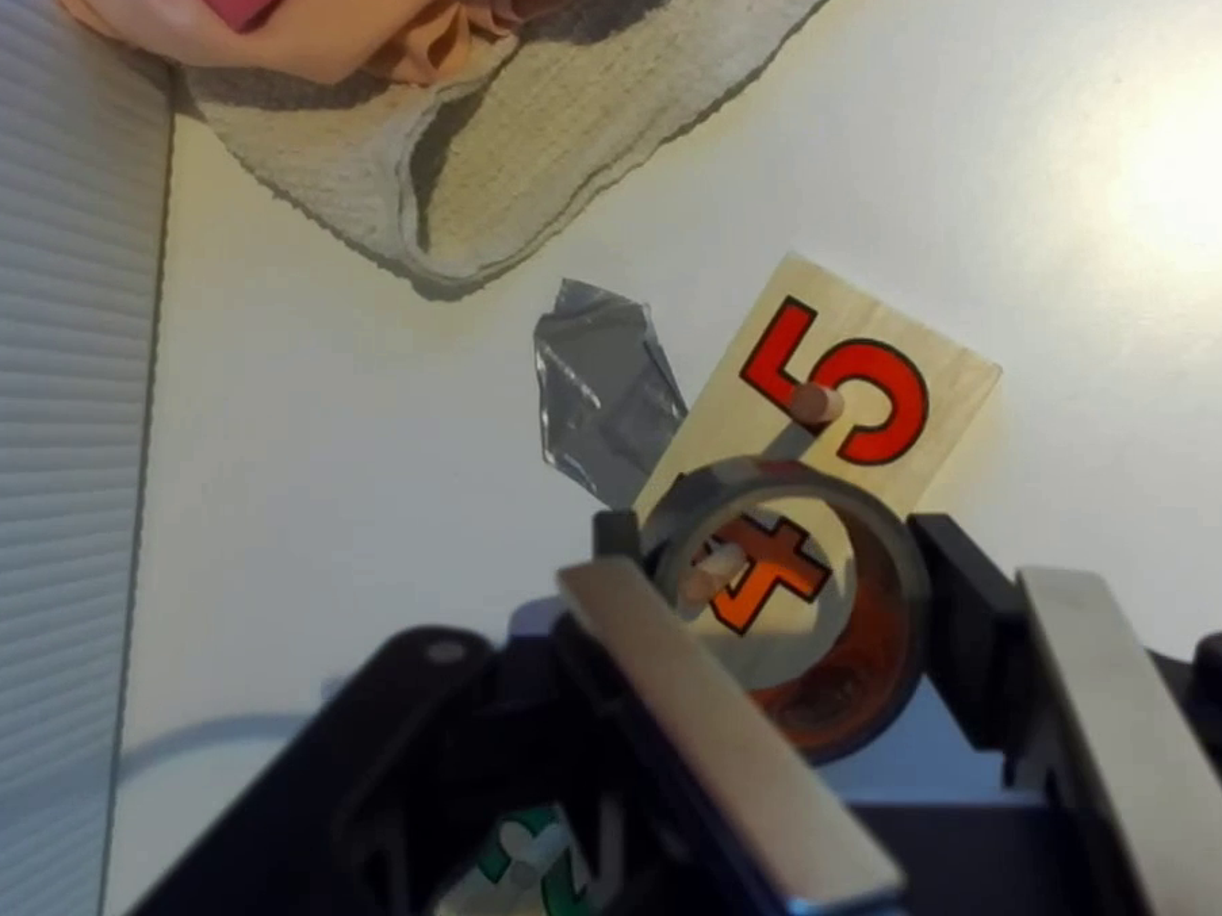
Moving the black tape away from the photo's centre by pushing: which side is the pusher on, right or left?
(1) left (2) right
1
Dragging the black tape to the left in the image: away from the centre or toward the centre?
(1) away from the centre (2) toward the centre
2
